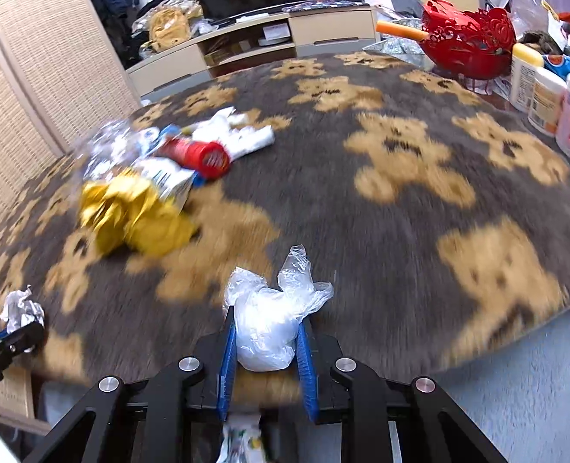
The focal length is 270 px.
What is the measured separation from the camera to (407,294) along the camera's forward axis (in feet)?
0.397

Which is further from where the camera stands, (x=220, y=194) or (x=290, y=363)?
(x=220, y=194)

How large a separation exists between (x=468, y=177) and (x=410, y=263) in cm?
9.7

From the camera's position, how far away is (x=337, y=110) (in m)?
0.258

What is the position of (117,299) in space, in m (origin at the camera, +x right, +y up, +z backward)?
(-0.118, -0.047, -0.157)

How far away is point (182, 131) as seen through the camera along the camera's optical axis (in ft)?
0.959

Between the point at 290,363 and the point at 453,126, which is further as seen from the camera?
the point at 453,126

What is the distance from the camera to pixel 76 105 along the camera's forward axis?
2.120 feet

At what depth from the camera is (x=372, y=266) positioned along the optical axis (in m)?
0.136

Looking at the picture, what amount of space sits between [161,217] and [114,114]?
1.025 meters

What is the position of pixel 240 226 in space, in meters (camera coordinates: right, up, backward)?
(-0.029, 0.003, -0.175)

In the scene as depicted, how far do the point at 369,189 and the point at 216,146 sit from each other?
12.3 centimetres

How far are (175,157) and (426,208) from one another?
19.7 cm

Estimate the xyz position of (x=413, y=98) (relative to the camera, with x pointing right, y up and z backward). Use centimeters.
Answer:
(15.2, 15.5, -25.6)

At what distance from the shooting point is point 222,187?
0.686 ft

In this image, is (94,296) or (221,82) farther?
(221,82)

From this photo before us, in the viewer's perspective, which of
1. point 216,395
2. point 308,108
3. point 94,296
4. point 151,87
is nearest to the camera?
point 216,395

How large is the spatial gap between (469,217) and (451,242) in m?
0.027

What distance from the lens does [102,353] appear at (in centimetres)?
13.1

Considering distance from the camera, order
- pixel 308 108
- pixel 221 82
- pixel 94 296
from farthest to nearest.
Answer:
1. pixel 221 82
2. pixel 308 108
3. pixel 94 296

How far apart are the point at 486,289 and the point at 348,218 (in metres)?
0.094

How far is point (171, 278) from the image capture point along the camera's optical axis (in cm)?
15.9

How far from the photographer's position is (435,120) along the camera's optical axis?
0.218 m
